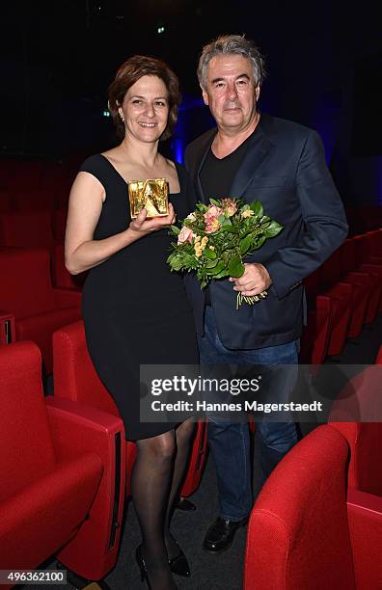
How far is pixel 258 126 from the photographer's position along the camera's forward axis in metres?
1.83

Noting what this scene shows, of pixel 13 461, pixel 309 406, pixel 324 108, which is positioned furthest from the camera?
pixel 324 108

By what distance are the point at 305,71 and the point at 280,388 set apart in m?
10.9

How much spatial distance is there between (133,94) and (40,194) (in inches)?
230

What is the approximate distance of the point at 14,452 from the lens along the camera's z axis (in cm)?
158

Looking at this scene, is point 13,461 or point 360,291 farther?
point 360,291

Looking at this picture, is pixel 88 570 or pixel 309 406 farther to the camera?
pixel 309 406

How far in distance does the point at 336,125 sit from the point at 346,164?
0.90 meters

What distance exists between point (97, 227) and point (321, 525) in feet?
3.75

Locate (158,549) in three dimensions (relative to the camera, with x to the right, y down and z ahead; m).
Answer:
(-0.11, 0.88, 1.66)

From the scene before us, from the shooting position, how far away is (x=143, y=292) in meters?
1.64

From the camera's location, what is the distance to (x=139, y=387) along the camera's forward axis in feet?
5.42

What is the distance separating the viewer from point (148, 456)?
1663mm

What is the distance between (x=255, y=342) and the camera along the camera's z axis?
5.93ft

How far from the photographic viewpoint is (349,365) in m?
4.15

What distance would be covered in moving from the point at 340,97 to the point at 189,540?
10684 mm

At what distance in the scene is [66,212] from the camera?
18.4ft

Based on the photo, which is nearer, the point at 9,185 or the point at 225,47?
the point at 225,47

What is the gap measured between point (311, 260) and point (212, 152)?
636 millimetres

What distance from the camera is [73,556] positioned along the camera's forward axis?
1.79 metres

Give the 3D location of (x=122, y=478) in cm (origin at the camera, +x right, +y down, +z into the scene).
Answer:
(-24, 65, 169)

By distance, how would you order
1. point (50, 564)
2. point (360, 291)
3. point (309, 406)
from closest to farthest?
1. point (50, 564)
2. point (309, 406)
3. point (360, 291)

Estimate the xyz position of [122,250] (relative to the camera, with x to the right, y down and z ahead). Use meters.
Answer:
(-0.23, -0.15, 1.63)
